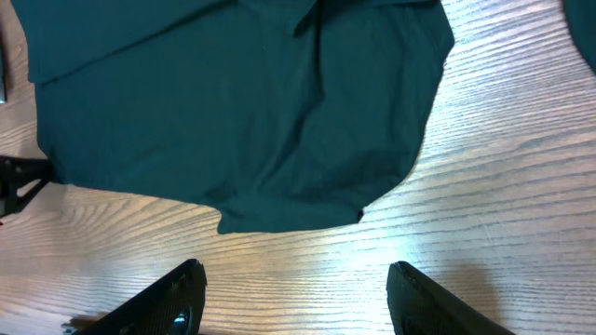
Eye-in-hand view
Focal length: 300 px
Operator: For the fabric seen at (240, 106), what's the left/right correction for the gripper? Reply in plain English.
Robot: Roughly 63 millimeters to the left.
Operator: Tell me how much farther the gripper must advance to line up with the fabric seen at (240, 106). Reply in plain English.
Robot: 264 millimeters along the approach axis.
